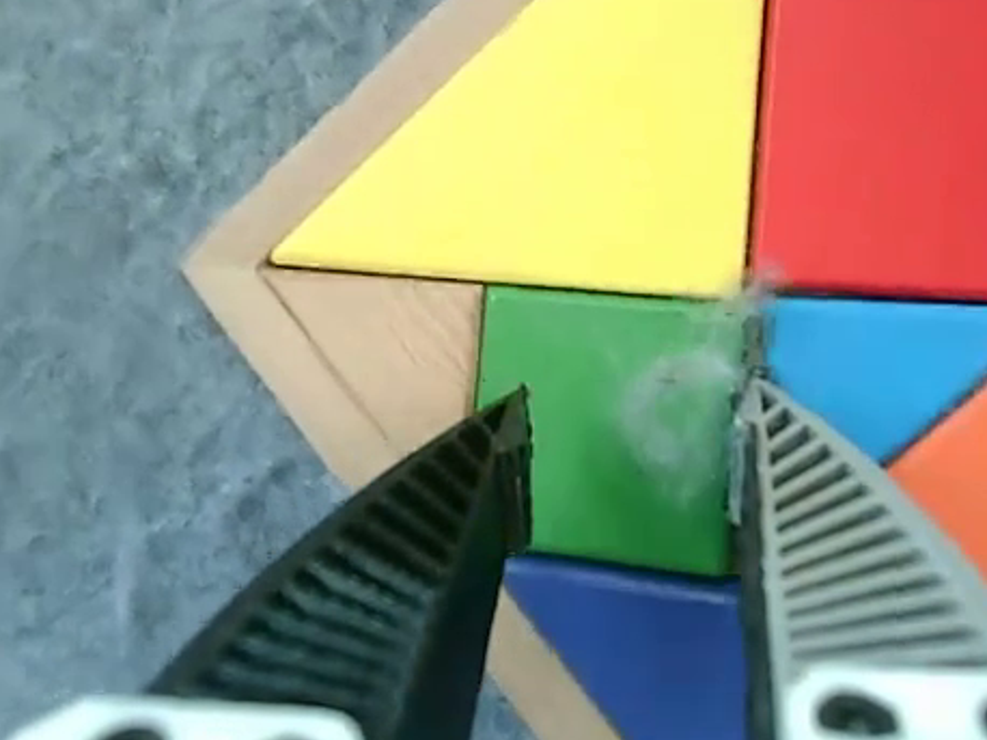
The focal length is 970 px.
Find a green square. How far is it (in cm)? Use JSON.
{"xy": [600, 387], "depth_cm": 13.0}
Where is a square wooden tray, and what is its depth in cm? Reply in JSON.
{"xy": [240, 272], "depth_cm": 14.2}
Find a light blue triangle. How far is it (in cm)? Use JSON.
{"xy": [880, 365], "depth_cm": 12.1}
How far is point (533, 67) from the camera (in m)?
0.131
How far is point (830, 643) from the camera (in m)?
0.083
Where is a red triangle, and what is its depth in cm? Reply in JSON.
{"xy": [953, 104], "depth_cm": 11.8}
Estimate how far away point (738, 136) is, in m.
0.124
